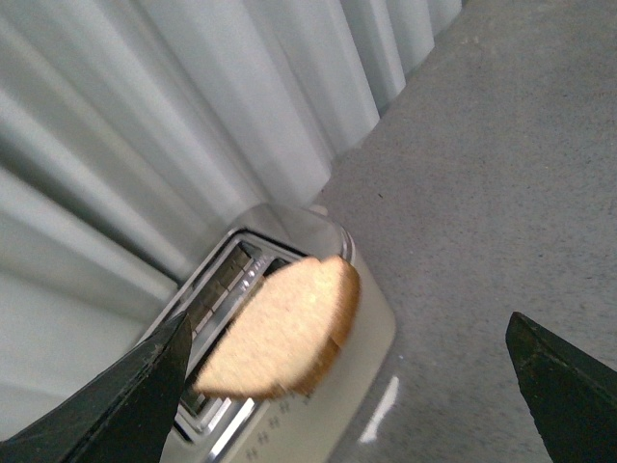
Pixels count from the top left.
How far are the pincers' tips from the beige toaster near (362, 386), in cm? 32.6
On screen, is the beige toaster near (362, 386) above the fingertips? no
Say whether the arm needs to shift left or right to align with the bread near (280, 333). left
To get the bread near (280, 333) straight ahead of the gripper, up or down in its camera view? down
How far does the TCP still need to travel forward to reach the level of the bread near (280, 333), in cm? 10.9
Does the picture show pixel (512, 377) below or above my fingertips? below
